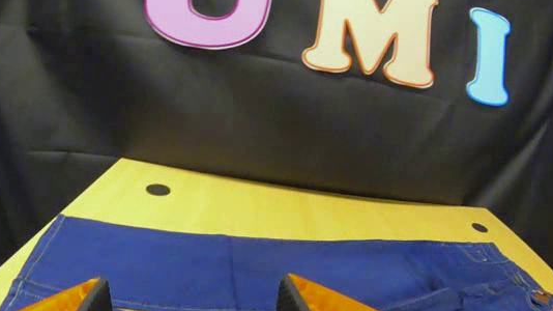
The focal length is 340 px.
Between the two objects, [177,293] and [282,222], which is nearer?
[177,293]

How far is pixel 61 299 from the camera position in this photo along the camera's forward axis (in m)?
0.094

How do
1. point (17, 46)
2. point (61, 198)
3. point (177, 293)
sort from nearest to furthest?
point (177, 293) → point (17, 46) → point (61, 198)

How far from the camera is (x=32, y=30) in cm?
55.4

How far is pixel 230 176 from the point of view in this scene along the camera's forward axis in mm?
745

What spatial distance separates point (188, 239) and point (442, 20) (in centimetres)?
71.8

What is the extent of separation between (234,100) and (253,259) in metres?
0.367

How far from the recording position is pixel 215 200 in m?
0.623

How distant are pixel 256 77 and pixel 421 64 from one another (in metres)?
0.365

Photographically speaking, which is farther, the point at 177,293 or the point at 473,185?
the point at 473,185

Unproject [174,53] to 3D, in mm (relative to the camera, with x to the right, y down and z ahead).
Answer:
(-198, -234, 612)

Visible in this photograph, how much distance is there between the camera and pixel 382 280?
45.2cm

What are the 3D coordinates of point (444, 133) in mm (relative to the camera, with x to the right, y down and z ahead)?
(405, -54, 716)

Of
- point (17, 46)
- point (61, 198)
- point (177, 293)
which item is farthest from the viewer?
point (61, 198)

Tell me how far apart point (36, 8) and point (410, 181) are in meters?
0.990

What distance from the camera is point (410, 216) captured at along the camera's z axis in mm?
707

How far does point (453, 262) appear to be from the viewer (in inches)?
21.25

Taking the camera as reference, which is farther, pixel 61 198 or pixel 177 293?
pixel 61 198

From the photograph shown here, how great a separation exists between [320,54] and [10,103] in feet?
2.360

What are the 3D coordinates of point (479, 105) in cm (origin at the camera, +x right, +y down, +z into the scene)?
(50.8, -12.8, 69.5)

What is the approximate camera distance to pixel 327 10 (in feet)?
1.961

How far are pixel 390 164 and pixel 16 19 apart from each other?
0.960 metres

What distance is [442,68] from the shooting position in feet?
2.193
